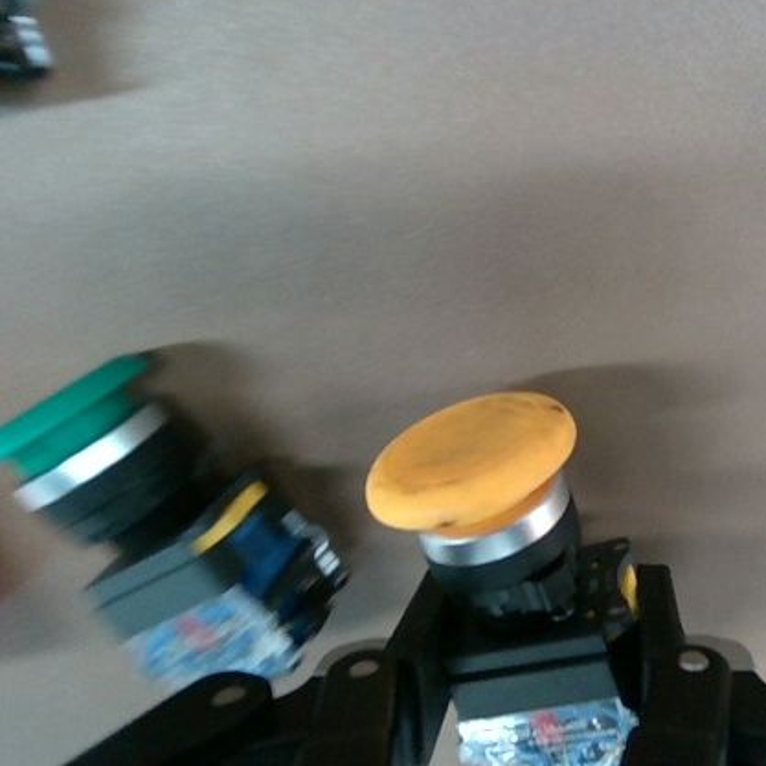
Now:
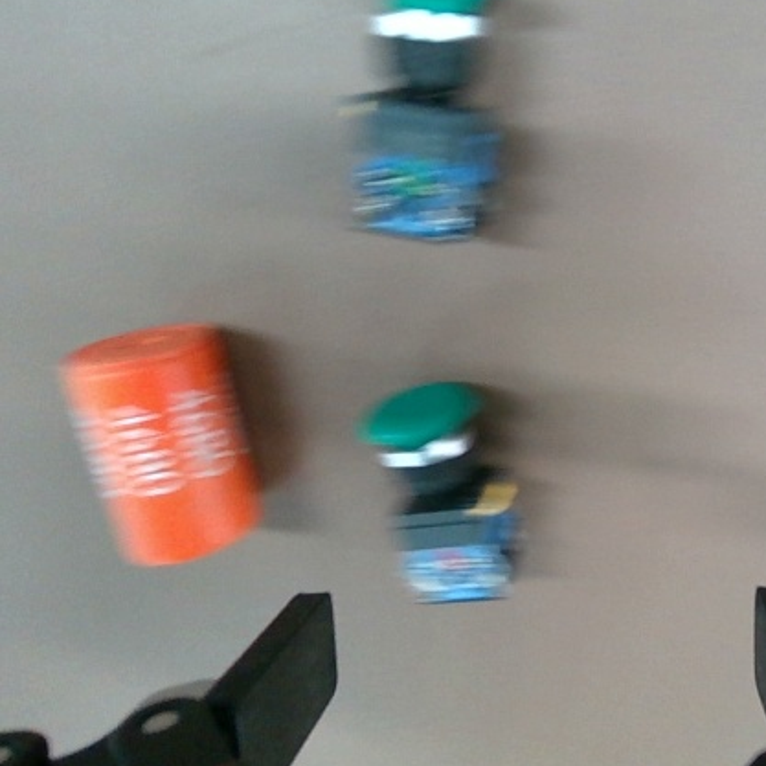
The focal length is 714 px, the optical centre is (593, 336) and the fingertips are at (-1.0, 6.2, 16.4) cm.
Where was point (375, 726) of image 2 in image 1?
out of view
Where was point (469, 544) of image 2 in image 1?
[208, 597]
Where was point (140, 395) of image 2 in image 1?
out of view
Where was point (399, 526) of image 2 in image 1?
[103, 601]
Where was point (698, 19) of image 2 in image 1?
out of view
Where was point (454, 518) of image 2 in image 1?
[168, 564]
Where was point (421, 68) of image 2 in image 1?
out of view
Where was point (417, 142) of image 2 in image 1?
out of view
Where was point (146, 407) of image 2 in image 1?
out of view
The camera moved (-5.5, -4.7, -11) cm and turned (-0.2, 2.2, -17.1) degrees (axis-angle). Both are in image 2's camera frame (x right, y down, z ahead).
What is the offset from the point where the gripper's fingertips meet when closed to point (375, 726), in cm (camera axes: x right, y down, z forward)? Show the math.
Match in image 1: out of view, so can't triangulate
Depth by eye ~ 33.2 cm
Right of the camera ~ -10.2 cm
Down from the camera ~ 18.3 cm
Offset = (right, down, depth) - fingertips = (-10.2, 18.3, 33.2) - (-1.0, 6.2, 16.4) = (-9.2, 12.1, 16.8) cm
Would closing now pinch that exact spot? no
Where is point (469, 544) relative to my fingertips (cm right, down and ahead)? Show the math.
Match in image 1: (208, 597)
Lens distortion: small
Without the rotation = (208, 597) rotated by (0.2, -2.2, 17.1) degrees = (111, 469)
Parallax in x = 111 - 469 = -358 px
Pixels from centre = 111 - 593 = -482 px
Depth = (focal length * move right - pixels from centre * move ahead) / parallax = (714 * (-5.5) - (-482) * (-11)) / (-358) = (-3927 - 5302) / (-358) = -9229 / (-358) = 25.8 cm
Right of the camera = (x - centre x) * depth / focal length = (469 - 593) * 25.8 / 714 = -4.5 cm
Down from the camera = (y - centre y) * depth / focal length = (544 - 336) * 25.8 / 714 = 7.5 cm
Offset = (right, down, depth) - fingertips = (-4.5, 7.5, 25.8) - (-1.0, 6.2, 16.4) = (-3.5, 1.3, 9.4) cm
Would closing now pinch that exact spot? no
